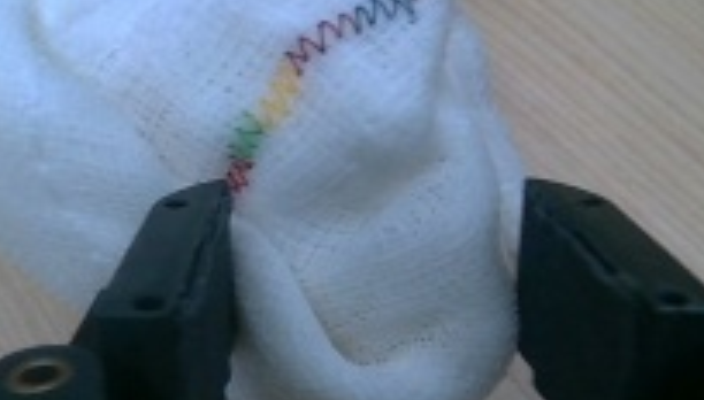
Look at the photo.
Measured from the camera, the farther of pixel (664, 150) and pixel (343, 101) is pixel (664, 150).
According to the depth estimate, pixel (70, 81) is 0.09 metres from the camera.
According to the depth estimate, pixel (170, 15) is 0.09 metres from the camera.
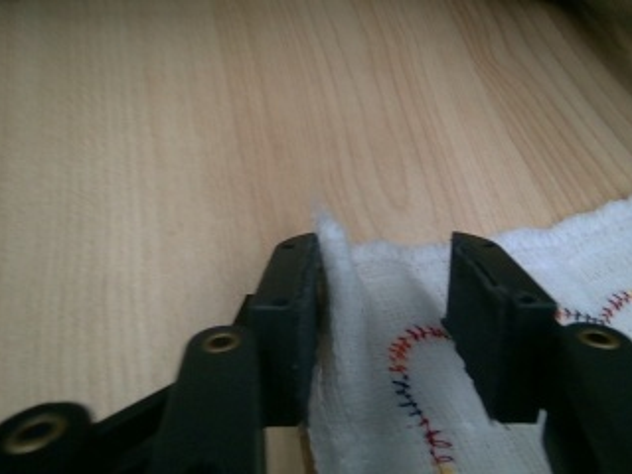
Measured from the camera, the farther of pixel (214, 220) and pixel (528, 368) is pixel (214, 220).
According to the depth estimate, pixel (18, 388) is 0.10 metres from the camera.
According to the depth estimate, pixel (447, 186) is 0.13 metres from the camera.
